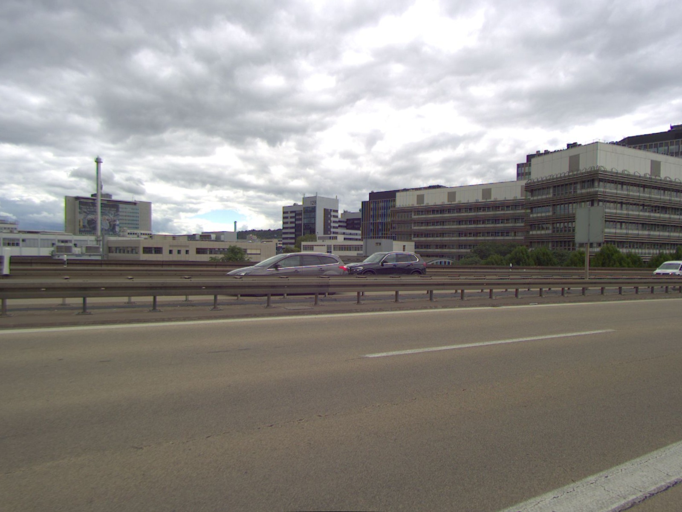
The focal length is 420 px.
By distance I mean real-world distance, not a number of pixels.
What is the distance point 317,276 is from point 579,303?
836 cm

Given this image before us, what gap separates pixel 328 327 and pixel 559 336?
4260mm

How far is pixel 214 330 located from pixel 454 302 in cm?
748

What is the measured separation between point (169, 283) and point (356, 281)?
4.77 meters

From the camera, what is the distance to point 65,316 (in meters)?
7.68

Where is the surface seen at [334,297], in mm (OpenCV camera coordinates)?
(-184, 1137, 11983)

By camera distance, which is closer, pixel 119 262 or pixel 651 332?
pixel 651 332

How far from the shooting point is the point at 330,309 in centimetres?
1009

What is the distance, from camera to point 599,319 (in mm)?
10033

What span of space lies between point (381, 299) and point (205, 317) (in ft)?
16.9

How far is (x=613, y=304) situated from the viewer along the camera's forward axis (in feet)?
43.9

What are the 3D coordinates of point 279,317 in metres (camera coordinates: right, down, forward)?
(-1.30, 1.24, 8.81)

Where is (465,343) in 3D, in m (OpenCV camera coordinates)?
(2.03, 1.37, 6.86)

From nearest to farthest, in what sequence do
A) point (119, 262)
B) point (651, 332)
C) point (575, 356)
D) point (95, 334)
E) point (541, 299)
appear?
point (575, 356)
point (95, 334)
point (651, 332)
point (541, 299)
point (119, 262)

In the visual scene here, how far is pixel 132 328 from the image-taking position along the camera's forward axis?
7.26 metres

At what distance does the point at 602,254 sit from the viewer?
61850 mm

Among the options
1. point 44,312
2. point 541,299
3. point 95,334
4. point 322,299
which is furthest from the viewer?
point 541,299

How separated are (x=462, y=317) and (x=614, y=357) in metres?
3.63

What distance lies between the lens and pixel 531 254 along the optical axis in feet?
260

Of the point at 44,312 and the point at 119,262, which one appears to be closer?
the point at 44,312

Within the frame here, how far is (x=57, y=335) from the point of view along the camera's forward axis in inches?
254

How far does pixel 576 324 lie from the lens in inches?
361

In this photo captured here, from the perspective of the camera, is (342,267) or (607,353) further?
(342,267)
